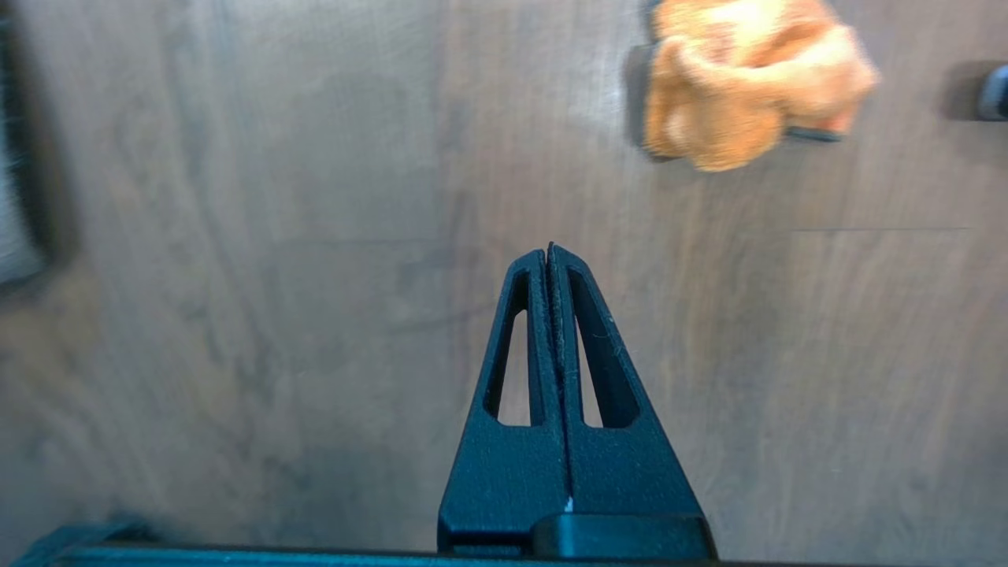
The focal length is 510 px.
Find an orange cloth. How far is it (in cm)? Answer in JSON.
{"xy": [765, 72], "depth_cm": 25.5}
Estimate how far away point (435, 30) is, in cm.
31.9
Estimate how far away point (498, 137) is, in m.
0.340
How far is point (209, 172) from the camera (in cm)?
35.3
